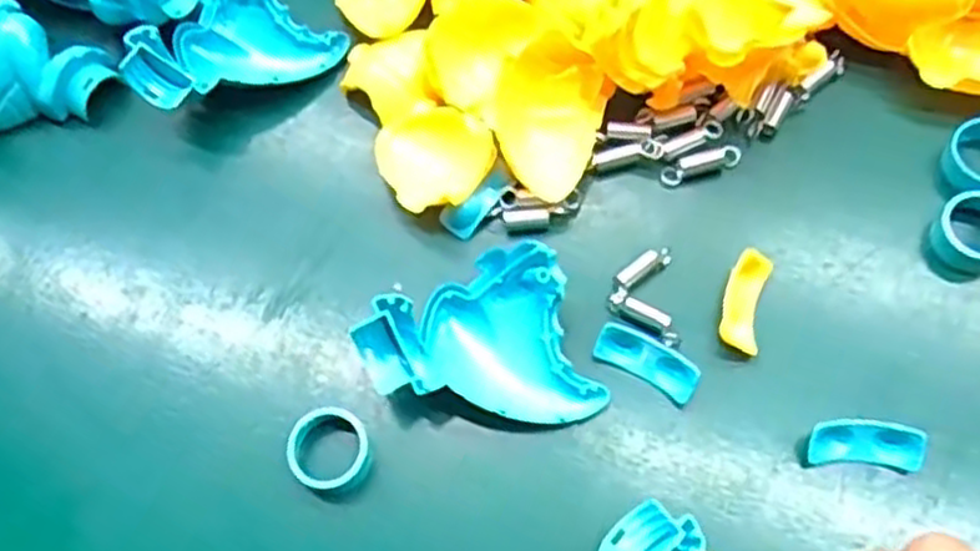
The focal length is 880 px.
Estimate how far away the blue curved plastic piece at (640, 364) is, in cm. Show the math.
Endpoints: (598, 333), (696, 389)
True span: about 3.6 cm
Span in the image = sqrt((696 - 598)^2 + (389 - 333)^2) = 113 px
Depth = focal length * true span / span in the image = 880 * 3.6 / 113 = 28.0 cm
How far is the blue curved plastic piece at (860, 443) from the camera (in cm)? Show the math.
Endpoints: (807, 440), (927, 449)
True span: about 3.7 cm
Span in the image = sqrt((927 - 807)^2 + (449 - 440)^2) = 120 px
Depth = focal length * true span / span in the image = 880 * 3.7 / 120 = 27.1 cm
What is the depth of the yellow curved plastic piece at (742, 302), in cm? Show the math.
Endpoints: (754, 248), (736, 350)
True span: about 3.4 cm
Span in the image = sqrt((754 - 736)^2 + (350 - 248)^2) = 104 px
Depth = focal length * true span / span in the image = 880 * 3.4 / 104 = 28.8 cm
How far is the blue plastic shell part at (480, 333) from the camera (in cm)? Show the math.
Endpoints: (359, 356), (566, 279)
True span: about 7.0 cm
Span in the image = sqrt((566 - 359)^2 + (356 - 279)^2) = 221 px
Depth = focal length * true span / span in the image = 880 * 7.0 / 221 = 27.9 cm
